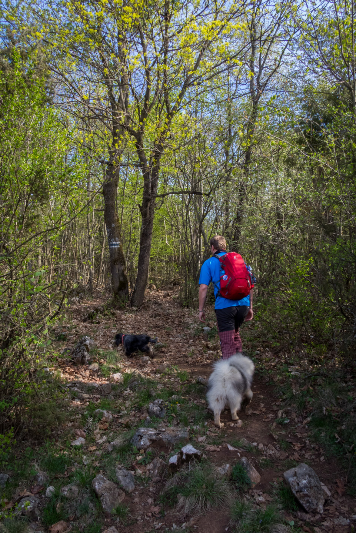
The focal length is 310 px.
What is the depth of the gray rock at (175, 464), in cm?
301.4
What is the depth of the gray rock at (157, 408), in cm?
405.9
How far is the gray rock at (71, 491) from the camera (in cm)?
279.3
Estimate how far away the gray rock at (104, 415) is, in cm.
409.4
